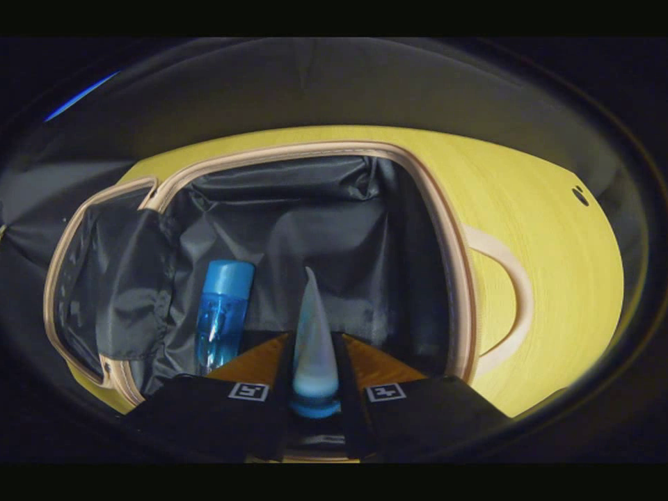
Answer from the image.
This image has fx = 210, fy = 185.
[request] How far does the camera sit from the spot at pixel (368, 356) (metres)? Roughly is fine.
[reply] 0.10 metres
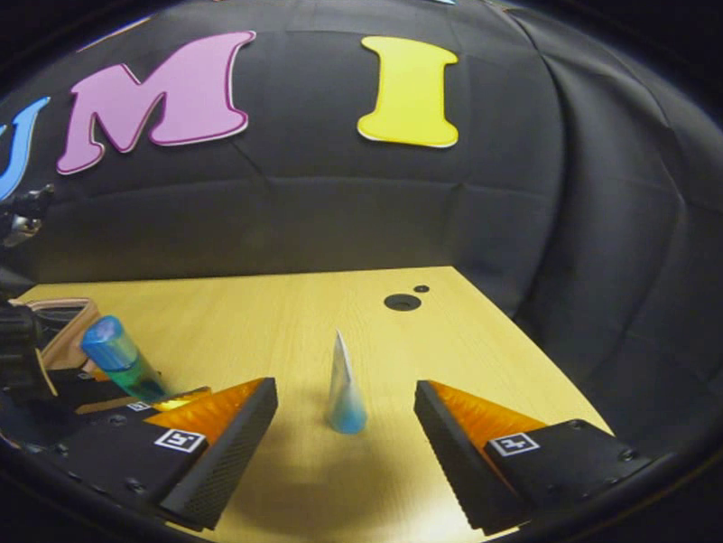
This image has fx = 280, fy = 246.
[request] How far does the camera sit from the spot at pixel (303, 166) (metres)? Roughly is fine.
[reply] 0.37 metres
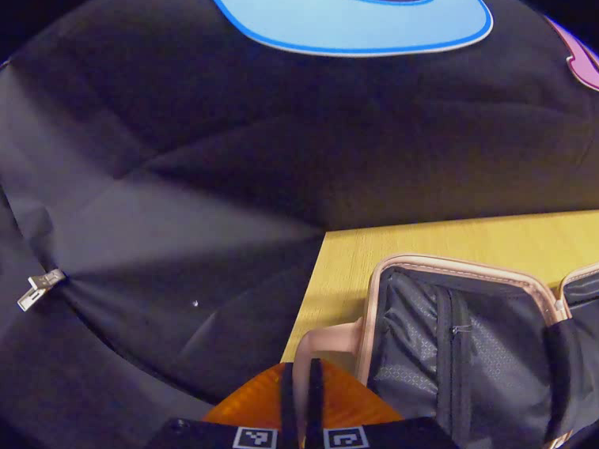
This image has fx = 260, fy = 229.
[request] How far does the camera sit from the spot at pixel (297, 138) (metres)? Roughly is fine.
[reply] 0.30 metres
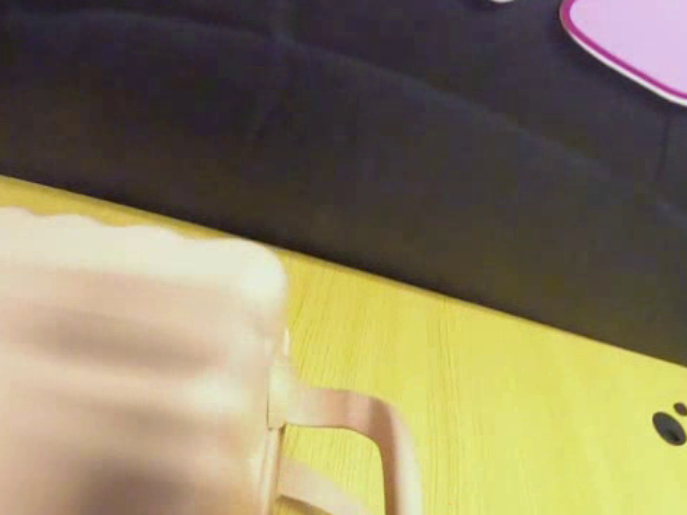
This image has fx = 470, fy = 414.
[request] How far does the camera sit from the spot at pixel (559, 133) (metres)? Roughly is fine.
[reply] 0.33 metres
